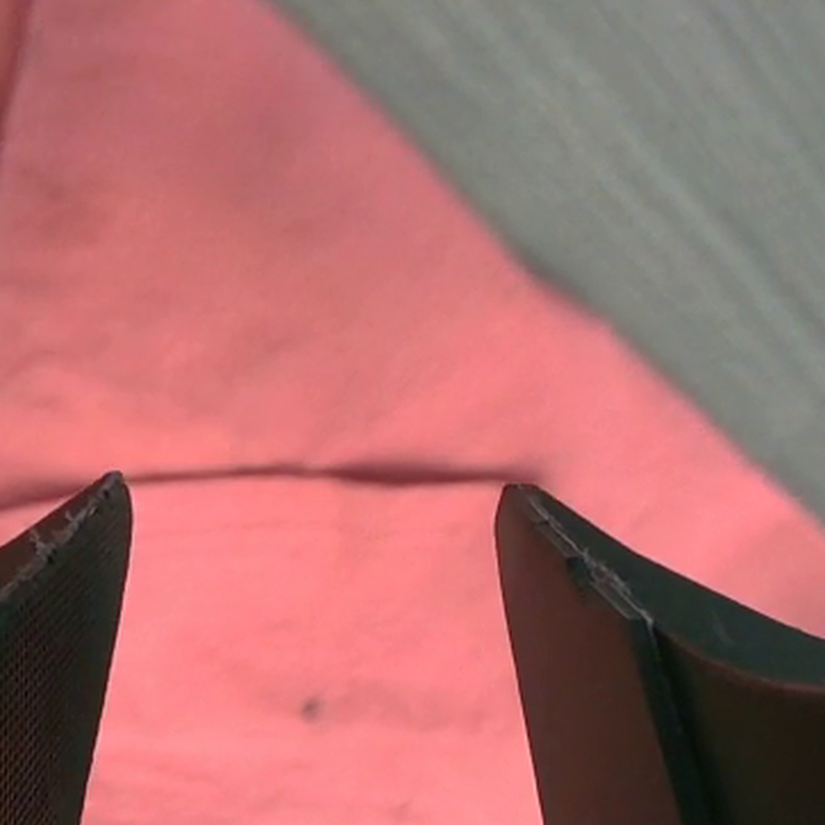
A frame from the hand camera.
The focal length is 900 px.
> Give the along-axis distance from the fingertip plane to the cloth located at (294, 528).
Around 4.6 cm forward.
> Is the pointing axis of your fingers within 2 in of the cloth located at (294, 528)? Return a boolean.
False
